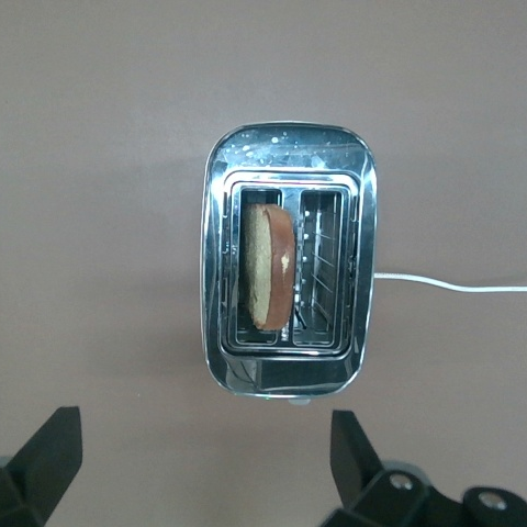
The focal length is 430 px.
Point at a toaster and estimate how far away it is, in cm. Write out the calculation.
Pixel: (310, 169)
Edges: (282, 396), (292, 122)
Span in pixels = √((292 − 282)² + (396 − 122)²) = 274 px
Actual span ≈ 24.6 cm
Depth = focal length × actual span ÷ span in pixels = 430 × 24.6 ÷ 274 = 38.6 cm
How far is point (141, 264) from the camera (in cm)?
56.0
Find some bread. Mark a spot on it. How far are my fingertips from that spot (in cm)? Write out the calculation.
Where the fingertips would meet: at (210, 419), depth ≈ 16.4 cm
Bread: at (269, 236), depth ≈ 33.3 cm
Ahead = object depth − fingertip depth = 33.3 − 16.4 = 16.9 cm
Right of the fingertips ≈ 3.5 cm
Down from the fingertips ≈ -8.2 cm
Distance = √(ahead² + right² + down²) = √(16.9² + 3.5² + (-8.2)²) = 19.1 cm
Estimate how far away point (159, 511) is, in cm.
60.9
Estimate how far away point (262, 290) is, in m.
0.354
